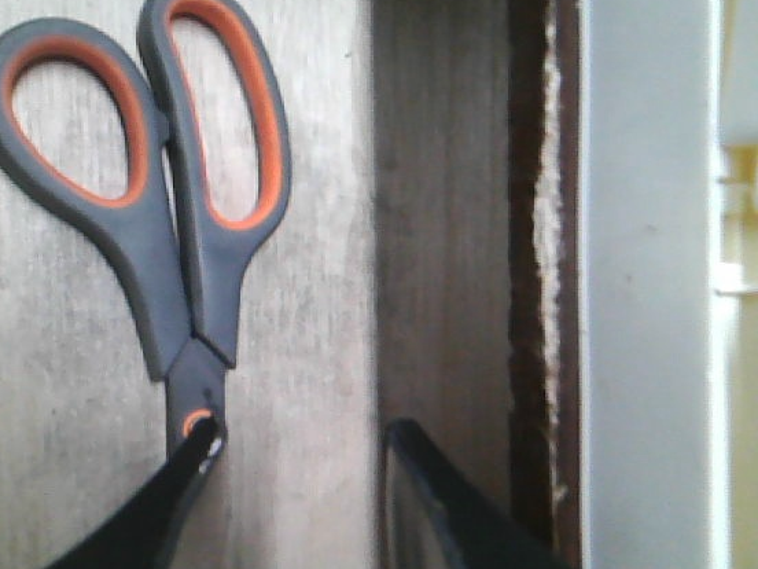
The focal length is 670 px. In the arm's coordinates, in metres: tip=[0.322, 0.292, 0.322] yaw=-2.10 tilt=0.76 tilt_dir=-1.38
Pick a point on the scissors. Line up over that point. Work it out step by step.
Scissors: at (179, 267)
Where the gripper would land: (150, 433)
Offset right in the image ≈ 0.003 m
Offset up in the image ≈ 0.045 m
Image right, in the arm's axes = (cos(yaw), sin(yaw)) = (cos(-2.10), sin(-2.10)) = (-0.505, -0.863)
Image up, in the arm's axes = (-sin(yaw), cos(yaw)) = (0.863, -0.505)
Move = offset right * image right + offset up * image up = 0.003 * (-0.505, -0.863) + 0.045 * (0.863, -0.505) = (0.037, -0.025) m
New position = tip + move = (0.322, 0.292) + (0.037, -0.025) = (0.359, 0.267) m
Length of the move = sqrt(0.037^2 + (-0.025)^2) = 0.045 m
Already lined up (within 0.02 m)? 0.045 >= 0.02, so no
